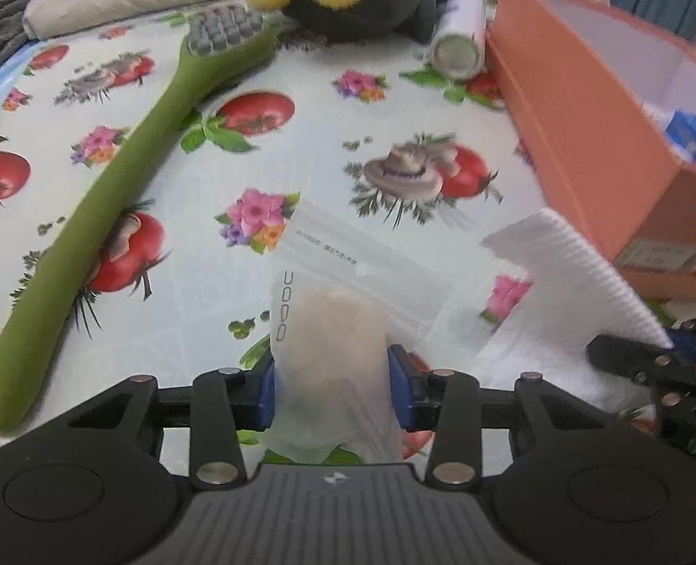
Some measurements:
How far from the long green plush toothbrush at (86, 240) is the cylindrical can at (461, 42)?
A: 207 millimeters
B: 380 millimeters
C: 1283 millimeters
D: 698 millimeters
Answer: B
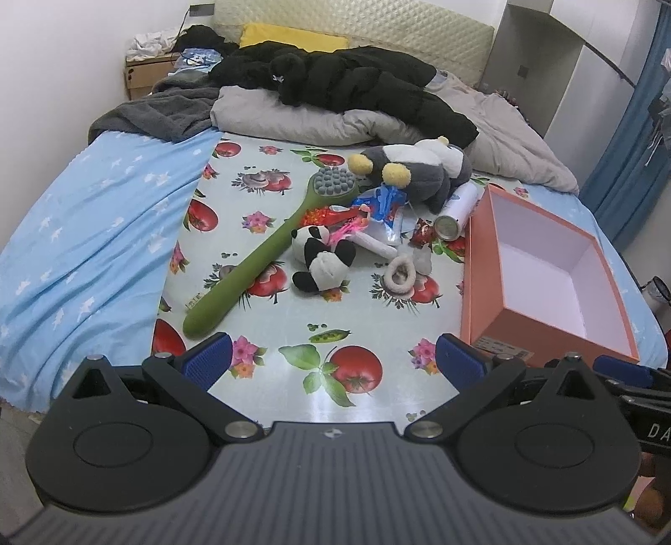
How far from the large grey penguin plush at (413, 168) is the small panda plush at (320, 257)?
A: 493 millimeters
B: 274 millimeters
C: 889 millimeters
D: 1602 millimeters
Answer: B
